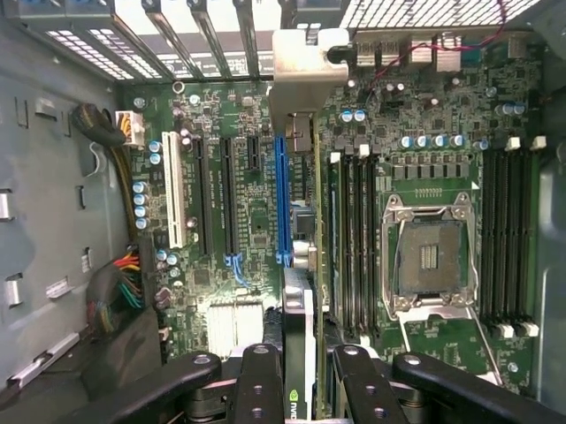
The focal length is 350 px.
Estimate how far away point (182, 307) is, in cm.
27.8
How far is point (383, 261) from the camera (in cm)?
27.8
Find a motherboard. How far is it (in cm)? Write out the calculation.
Position in the image: (429, 238)
Edges: (139, 230), (536, 217)
Size in pixels = √((536 − 139)² + (230 − 217)²) = 397 px
True size ≈ 31.7 cm
Distance = focal length × true size / size in pixels = 350 × 31.7 / 397 = 27.9 cm
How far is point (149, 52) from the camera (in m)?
0.202
